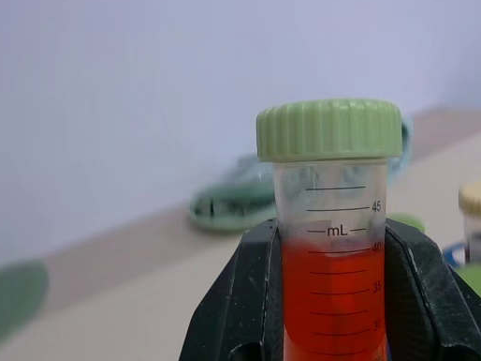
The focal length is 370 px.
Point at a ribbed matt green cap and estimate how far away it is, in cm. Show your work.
Pixel: (330, 128)
Endpoints: (256, 132), (401, 128)
Size in pixels = √((401 − 256)² + (132 − 128)²) = 145 px
Real size ≈ 3.1 cm
Depth = focal length × real size ÷ size in pixels = 370 × 3.1 ÷ 145 = 7.9 cm
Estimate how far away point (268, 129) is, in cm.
7.9
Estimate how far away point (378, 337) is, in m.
0.087
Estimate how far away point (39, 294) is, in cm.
43.0
